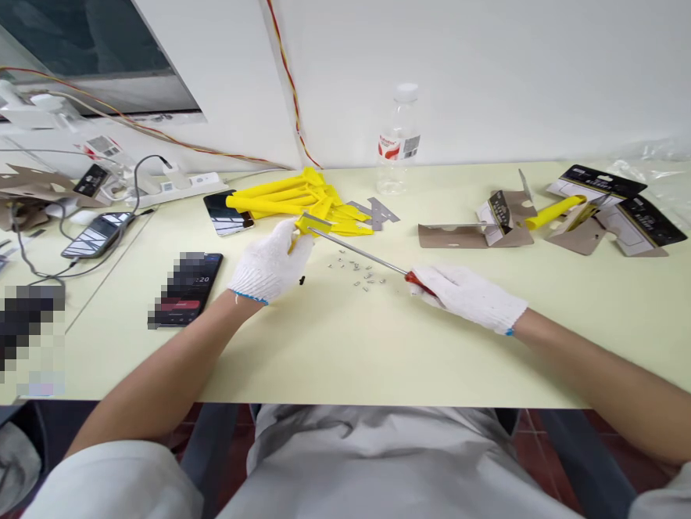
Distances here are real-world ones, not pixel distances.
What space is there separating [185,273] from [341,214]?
0.995 ft

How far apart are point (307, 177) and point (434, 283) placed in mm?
400

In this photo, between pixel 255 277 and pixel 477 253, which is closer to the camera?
pixel 255 277

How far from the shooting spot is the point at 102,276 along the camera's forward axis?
42.5cm

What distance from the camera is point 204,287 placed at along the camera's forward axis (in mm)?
394

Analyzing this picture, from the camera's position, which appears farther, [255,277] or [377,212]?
[377,212]

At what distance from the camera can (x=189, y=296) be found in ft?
1.250

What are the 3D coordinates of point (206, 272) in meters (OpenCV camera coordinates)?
(-0.230, 0.028, 0.405)

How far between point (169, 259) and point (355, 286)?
335mm

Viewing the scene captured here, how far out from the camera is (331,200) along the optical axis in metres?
0.494

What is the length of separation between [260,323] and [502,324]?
0.299m

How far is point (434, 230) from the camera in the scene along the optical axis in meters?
0.465

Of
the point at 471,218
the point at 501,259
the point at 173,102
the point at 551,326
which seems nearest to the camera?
the point at 551,326

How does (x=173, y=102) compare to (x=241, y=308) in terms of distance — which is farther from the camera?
(x=173, y=102)

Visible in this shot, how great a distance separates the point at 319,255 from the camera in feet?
1.416

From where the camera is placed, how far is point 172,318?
0.359m

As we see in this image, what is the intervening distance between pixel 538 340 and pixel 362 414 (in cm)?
26.6

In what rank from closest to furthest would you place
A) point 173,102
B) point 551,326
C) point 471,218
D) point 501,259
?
point 551,326 < point 501,259 < point 471,218 < point 173,102

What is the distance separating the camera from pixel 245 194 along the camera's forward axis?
482 mm

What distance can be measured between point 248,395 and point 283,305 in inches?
5.89

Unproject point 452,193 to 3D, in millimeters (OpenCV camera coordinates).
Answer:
(228, -187, 537)

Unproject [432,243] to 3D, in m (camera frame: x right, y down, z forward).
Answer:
(0.153, -0.038, 0.443)

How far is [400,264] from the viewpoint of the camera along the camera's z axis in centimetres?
40.8
